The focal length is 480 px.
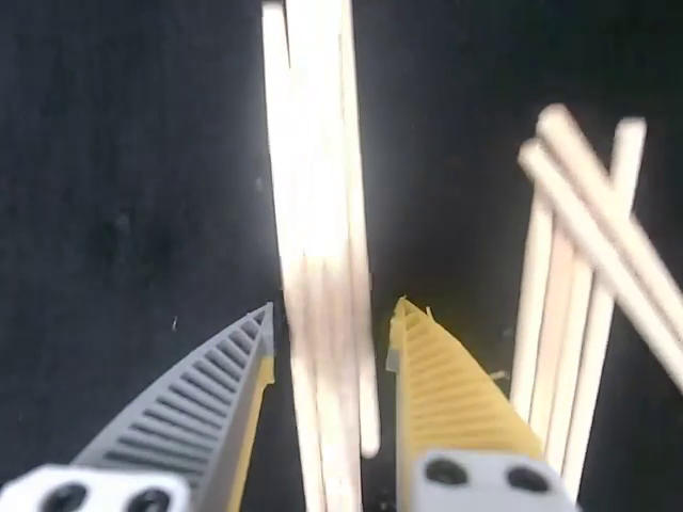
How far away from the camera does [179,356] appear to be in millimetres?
131

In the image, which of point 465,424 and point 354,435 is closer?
point 465,424

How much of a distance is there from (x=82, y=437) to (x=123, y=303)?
48mm

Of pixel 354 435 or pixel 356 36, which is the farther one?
pixel 354 435

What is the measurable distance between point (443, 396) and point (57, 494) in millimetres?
67

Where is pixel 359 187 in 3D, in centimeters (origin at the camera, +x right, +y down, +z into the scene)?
(0.7, -1.4, 11.3)

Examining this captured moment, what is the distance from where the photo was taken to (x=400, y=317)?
0.397 feet

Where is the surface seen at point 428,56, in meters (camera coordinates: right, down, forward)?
(0.021, -0.041, 0.103)

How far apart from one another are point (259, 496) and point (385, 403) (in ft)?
0.170

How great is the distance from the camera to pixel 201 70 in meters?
0.103

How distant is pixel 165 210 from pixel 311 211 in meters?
0.034

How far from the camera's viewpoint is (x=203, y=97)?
10.5 centimetres

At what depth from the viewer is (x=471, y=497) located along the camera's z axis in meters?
0.071

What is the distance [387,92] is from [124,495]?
8.8 centimetres

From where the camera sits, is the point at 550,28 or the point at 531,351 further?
the point at 531,351

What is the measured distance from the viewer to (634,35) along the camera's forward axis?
0.102 meters

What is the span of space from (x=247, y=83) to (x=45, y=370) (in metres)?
0.094

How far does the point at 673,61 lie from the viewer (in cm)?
10.4

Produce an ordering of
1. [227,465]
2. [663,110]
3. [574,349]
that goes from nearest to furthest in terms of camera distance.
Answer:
[227,465] → [663,110] → [574,349]

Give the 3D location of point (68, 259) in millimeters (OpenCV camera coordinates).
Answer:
(-63, 3, 119)

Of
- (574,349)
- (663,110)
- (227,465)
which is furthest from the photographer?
(574,349)

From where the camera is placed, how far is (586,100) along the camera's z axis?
4.21 inches

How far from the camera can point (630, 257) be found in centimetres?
11.7
